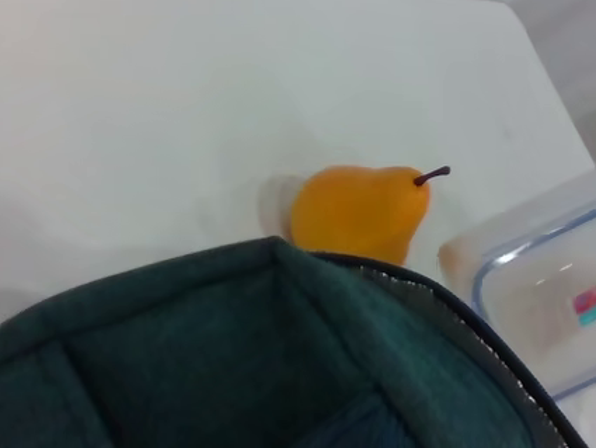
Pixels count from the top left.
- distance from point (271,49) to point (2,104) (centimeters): 21.3
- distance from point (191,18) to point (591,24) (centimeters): 70.3
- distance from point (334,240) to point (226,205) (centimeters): 6.1
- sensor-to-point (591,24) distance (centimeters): 105.8
